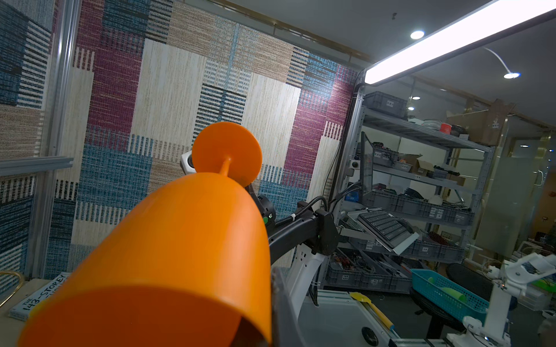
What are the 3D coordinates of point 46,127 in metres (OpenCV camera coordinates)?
(-0.690, -0.120, 0.602)

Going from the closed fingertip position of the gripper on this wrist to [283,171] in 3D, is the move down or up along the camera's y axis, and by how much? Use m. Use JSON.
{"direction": "up", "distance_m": 0.038}

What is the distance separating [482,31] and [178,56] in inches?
31.27

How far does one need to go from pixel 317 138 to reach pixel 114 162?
0.751m

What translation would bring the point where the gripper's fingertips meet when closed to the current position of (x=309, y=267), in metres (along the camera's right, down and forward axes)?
(0.105, 0.188, 0.403)

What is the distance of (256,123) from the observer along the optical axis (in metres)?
0.740

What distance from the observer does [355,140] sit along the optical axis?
2.693ft

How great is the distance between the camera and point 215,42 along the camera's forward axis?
67.5 cm

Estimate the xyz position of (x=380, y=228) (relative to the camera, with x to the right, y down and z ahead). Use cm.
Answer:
(41.3, 20.8, 71.9)

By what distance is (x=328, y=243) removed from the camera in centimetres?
50.5

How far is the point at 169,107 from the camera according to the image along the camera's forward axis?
0.680m

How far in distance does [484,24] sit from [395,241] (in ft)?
1.967

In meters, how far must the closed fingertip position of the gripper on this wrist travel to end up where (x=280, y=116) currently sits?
0.704

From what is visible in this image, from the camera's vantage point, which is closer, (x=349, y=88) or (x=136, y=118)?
(x=136, y=118)

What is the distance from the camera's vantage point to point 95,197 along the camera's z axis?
0.677 meters

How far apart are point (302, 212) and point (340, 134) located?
453 millimetres

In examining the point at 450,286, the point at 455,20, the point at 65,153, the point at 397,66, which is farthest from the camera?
the point at 450,286

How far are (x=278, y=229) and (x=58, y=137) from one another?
2.489 feet

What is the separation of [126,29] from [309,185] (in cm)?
82.4

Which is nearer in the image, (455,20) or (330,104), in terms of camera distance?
(455,20)

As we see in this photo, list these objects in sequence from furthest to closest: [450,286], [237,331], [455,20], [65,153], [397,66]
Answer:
1. [450,286]
2. [65,153]
3. [397,66]
4. [455,20]
5. [237,331]

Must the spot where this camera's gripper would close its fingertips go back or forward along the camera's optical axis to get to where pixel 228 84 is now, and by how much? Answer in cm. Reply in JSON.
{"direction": "forward", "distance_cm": 60.6}

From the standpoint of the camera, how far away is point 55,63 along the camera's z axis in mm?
588

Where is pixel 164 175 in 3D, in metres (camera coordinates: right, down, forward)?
(-0.380, 0.023, 0.707)

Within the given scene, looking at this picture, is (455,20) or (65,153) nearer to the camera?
(455,20)

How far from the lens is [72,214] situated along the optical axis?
0.669 meters

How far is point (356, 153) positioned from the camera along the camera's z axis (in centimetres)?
93.0
